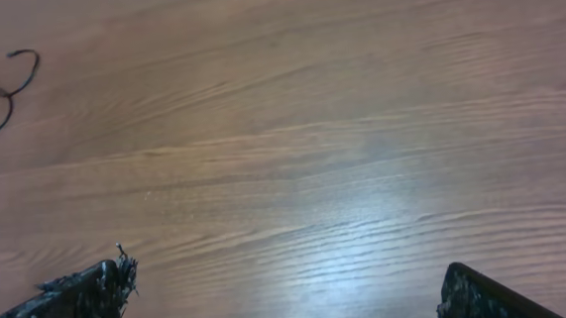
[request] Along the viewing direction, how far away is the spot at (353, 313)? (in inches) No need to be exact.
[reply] 15 inches.
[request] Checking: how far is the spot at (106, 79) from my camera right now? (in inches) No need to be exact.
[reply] The camera is 27 inches from the spot at (106, 79).
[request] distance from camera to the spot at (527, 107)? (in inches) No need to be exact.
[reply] 17 inches.
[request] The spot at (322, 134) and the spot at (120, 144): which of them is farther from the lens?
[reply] Looks like the spot at (120, 144).
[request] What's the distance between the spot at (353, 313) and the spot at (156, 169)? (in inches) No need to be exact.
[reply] approx 15 inches
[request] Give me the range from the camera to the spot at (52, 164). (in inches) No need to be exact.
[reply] I'd estimate 25 inches.
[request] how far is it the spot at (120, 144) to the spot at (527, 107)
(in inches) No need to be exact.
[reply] ~26 inches
